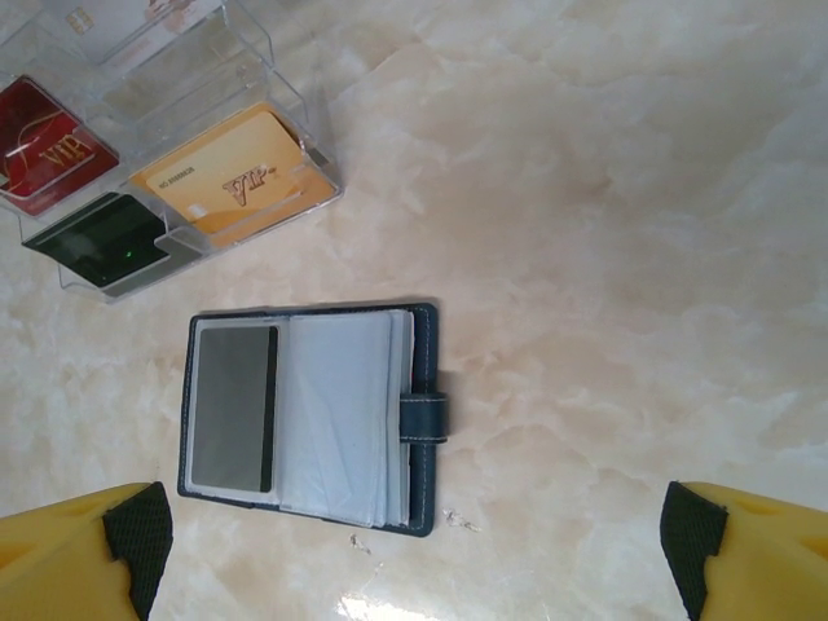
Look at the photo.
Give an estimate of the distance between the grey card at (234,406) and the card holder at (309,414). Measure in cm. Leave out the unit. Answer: 5.0
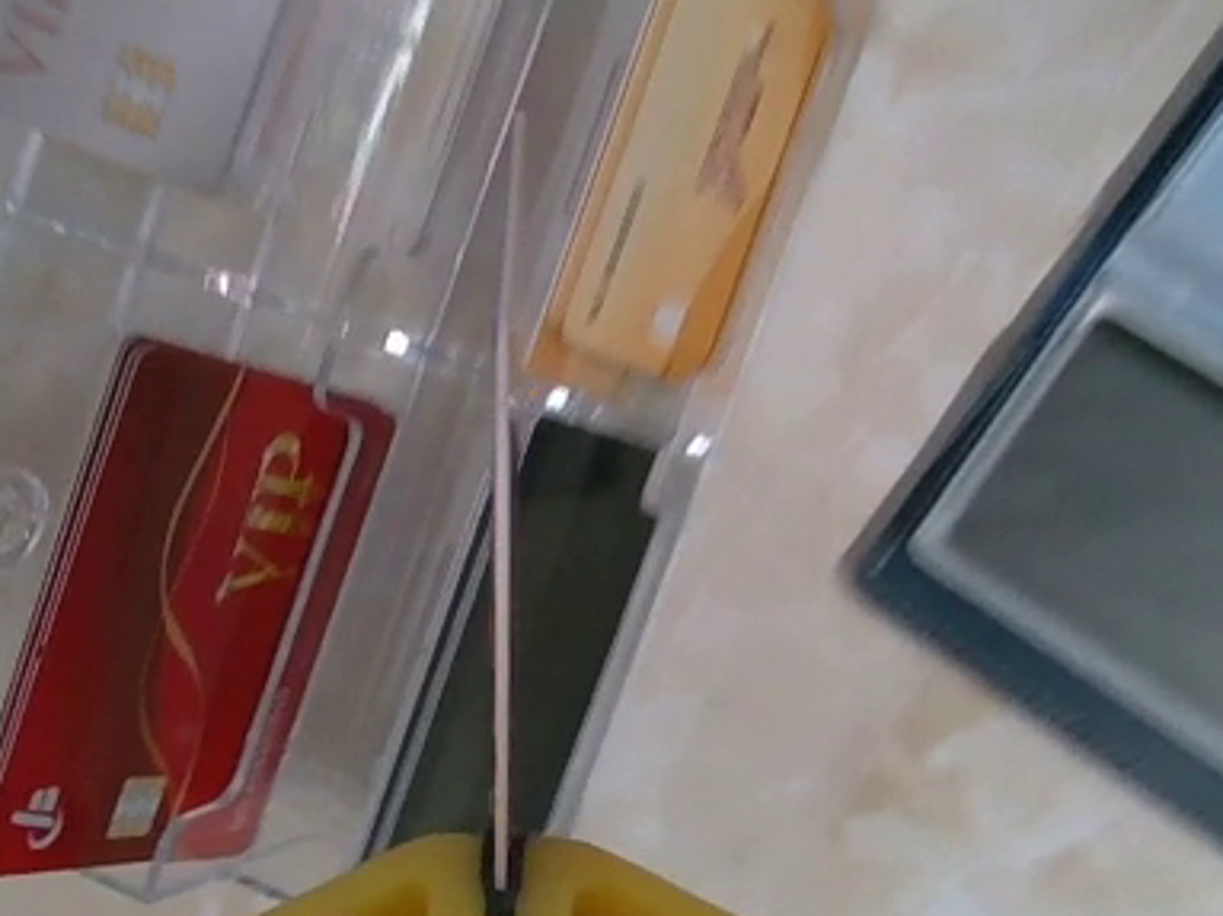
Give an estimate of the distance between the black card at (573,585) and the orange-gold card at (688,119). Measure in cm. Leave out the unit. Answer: 8.6
